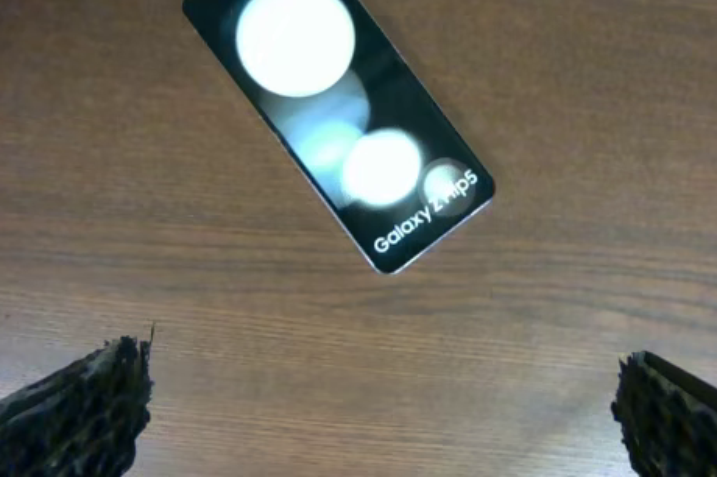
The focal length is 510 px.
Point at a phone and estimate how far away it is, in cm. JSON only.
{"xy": [287, 27], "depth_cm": 24.2}
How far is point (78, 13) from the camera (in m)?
0.245
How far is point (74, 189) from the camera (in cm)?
24.2
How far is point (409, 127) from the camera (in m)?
0.243
